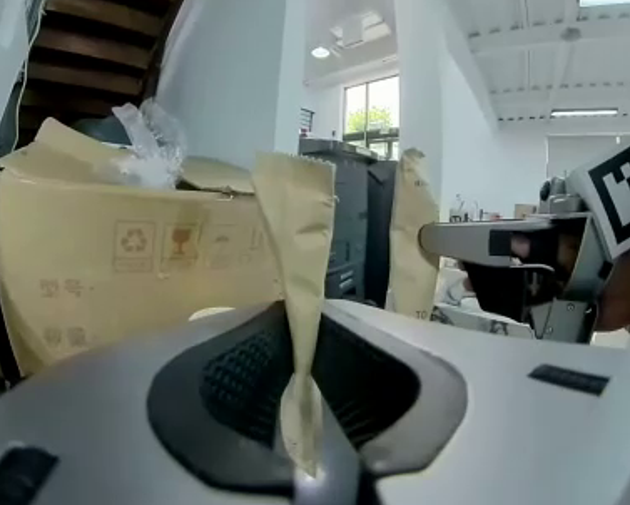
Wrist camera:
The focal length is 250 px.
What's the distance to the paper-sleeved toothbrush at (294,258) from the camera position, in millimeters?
97
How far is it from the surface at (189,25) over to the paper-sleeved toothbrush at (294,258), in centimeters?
195.0
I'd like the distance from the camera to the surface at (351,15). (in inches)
99.2
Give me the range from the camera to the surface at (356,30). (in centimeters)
277.8
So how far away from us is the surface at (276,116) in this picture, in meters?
0.646
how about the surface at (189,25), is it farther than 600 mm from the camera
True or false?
true
